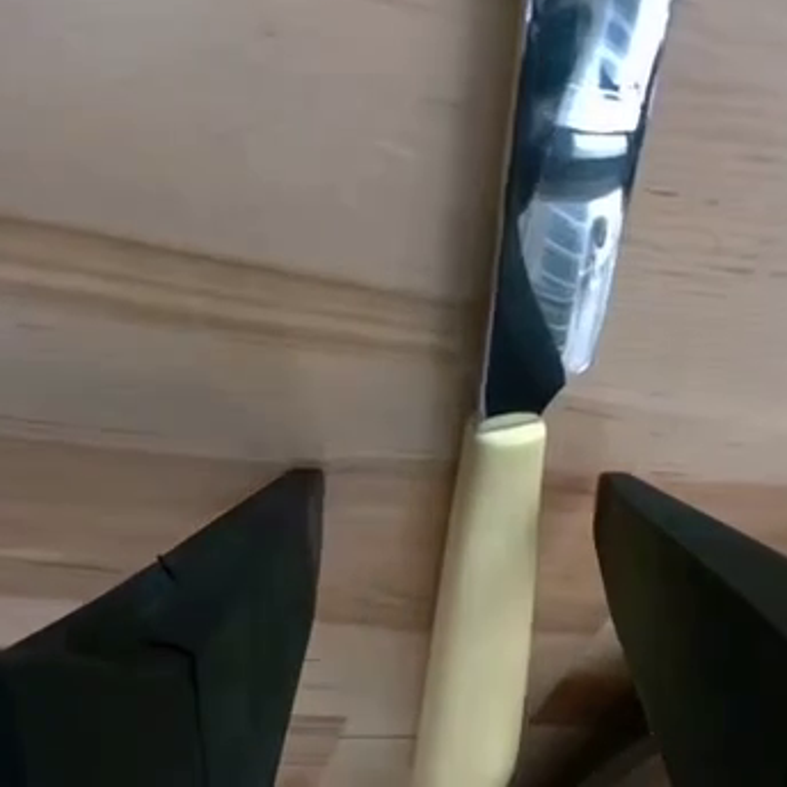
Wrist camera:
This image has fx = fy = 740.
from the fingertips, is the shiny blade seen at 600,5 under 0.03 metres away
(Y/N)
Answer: N
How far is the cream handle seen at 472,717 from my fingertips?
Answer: about 3.5 centimetres
